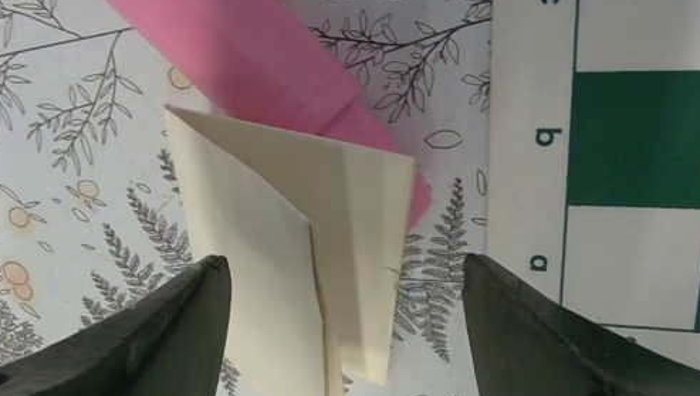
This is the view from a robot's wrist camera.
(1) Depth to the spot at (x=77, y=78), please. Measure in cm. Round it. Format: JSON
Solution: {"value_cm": 20}
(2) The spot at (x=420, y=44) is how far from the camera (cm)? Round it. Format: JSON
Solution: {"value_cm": 17}
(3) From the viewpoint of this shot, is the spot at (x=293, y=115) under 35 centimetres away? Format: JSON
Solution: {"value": true}
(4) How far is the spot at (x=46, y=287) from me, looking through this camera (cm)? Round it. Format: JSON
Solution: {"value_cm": 23}
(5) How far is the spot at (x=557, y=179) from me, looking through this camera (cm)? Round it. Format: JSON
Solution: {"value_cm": 17}
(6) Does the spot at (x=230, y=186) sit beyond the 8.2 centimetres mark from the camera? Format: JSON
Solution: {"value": true}
